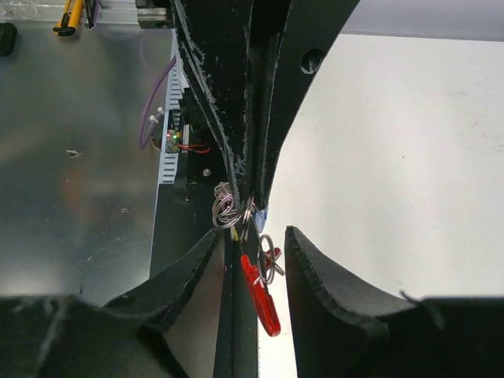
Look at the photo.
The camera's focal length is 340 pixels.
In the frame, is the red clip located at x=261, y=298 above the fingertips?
No.
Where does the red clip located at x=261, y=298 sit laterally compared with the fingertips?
I'd say 4 millimetres right.
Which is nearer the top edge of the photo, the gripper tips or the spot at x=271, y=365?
The gripper tips are nearer the top of the photo than the spot at x=271, y=365.
